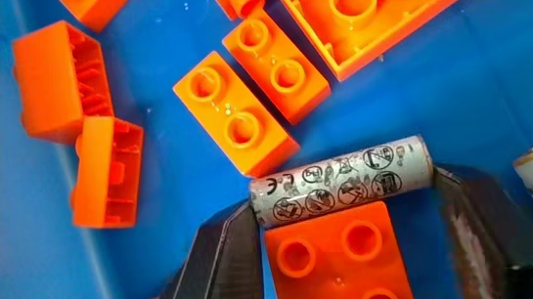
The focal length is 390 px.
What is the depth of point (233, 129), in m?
0.10
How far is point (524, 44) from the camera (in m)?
0.11
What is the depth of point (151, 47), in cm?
12.9
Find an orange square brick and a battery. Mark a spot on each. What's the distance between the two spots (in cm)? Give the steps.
Orange square brick: pixel (338, 276), depth ≈ 9.2 cm
Battery: pixel (340, 181), depth ≈ 10.0 cm
Offset across the image ≈ 2.2 cm
Depth offset = 10.0 − 9.2 = 0.8 cm
Straight-line distance = √(offset across the image² + depth offset²) = √(2.2² + 0.8²) = 2.3 cm
